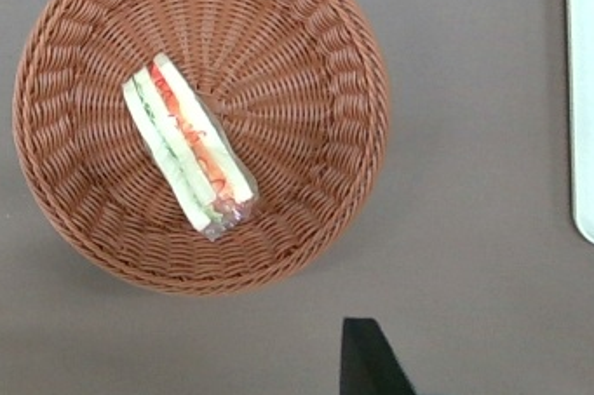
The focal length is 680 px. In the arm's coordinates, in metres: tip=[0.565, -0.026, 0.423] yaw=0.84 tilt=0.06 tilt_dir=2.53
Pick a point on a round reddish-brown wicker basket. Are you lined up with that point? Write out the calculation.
Round reddish-brown wicker basket: at (74, 155)
Going straight down, the gripper lands at: (182, 132)
Gap right in the image ≈ -0.093 m
Gap up in the image ≈ -0.028 m
Image right, in the arm's axes = (cos(yaw), sin(yaw)) = (cos(0.84), sin(0.84)) = (0.667, 0.745)
Image up, in the arm's axes = (-sin(yaw), cos(yaw)) = (-0.745, 0.667)
Move = gap right · image right + gap up · image up = -0.093 · (0.667, 0.745) + (-0.028) · (-0.745, 0.667) = (-0.041, -0.088) m
New position = tip + move = (0.565, -0.026) + (-0.041, -0.088) = (0.524, -0.114) m
Distance to move = √((-0.041)² + (-0.088)²) = 0.097 m
Lined up (within 0.02 m)? 0.097 ≥ 0.02, so no
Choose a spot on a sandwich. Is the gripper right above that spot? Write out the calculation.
Sandwich: at (190, 143)
Going straight down, the gripper lands at: (182, 132)
Gap right in the image ≈ 0.007 m
Gap up in the image ≈ -0.007 m
Image right, in the arm's axes = (cos(yaw), sin(yaw)) = (cos(0.84), sin(0.84)) = (0.667, 0.745)
Image up, in the arm's axes = (-sin(yaw), cos(yaw)) = (-0.745, 0.667)
Move = gap right · image right + gap up · image up = 0.007 · (0.667, 0.745) + (-0.007) · (-0.745, 0.667) = (0.010, 0.001) m
New position = tip + move = (0.565, -0.026) + (0.010, 0.001) = (0.575, -0.025) m
Distance to move = √(0.010² + 0.001²) = 0.010 m
Lined up (within 0.02 m)? 0.010 < 0.02, so yes
